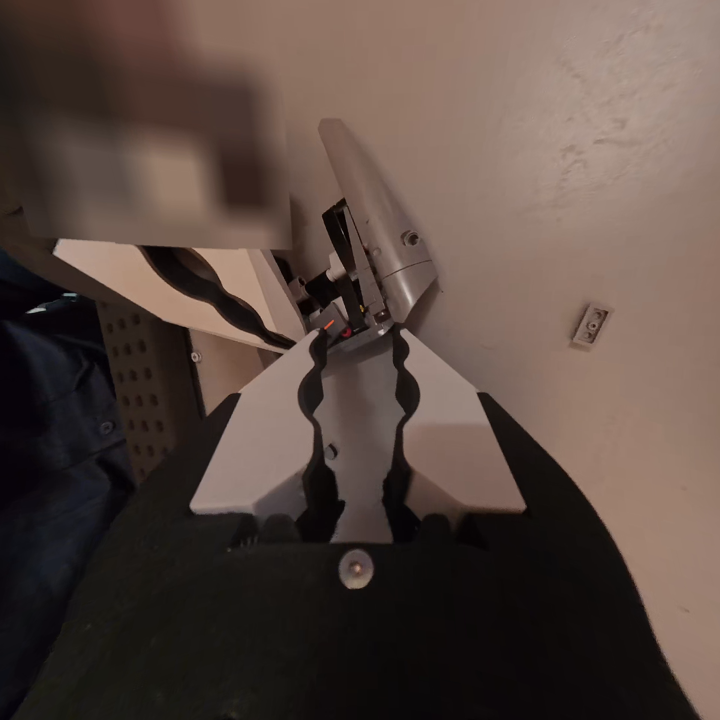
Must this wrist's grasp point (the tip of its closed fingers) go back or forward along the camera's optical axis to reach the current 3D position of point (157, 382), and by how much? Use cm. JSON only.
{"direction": "forward", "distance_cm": 8.0}

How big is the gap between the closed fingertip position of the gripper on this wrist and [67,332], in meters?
0.34

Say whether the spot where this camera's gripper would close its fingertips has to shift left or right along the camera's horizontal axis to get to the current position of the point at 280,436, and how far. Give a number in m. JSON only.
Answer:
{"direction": "left", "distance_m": 0.021}

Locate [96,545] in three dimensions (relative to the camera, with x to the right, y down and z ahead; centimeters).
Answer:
(-21.7, 15.3, 24.9)

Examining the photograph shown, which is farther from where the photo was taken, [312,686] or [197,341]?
[197,341]

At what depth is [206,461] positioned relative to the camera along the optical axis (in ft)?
0.23

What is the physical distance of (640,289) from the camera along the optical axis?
0.11m

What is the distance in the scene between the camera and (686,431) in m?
0.11

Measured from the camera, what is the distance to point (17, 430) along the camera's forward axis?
25.3cm

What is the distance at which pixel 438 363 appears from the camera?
4.20 inches

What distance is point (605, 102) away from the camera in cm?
11.0

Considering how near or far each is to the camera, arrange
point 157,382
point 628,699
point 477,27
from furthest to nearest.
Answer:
point 157,382 > point 477,27 > point 628,699

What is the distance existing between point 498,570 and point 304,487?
41 millimetres

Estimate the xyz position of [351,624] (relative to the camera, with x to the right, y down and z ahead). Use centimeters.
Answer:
(-0.1, 3.8, 4.3)

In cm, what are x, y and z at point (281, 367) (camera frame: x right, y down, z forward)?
(-2.7, 0.3, 10.5)

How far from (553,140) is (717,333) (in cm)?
9.2

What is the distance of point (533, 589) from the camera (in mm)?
47

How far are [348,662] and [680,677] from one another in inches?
7.00

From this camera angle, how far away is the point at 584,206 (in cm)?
11.7

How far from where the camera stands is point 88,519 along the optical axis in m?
0.25

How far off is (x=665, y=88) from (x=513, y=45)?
5.7 centimetres

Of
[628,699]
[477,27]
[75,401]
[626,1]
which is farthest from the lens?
[75,401]

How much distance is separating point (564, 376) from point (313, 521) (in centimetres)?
16.6

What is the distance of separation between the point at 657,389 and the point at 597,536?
90mm

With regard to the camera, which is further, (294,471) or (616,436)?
(616,436)

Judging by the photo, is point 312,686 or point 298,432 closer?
point 312,686

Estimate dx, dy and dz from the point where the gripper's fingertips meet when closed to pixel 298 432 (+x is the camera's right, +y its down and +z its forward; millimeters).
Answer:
(-17, 34, -73)
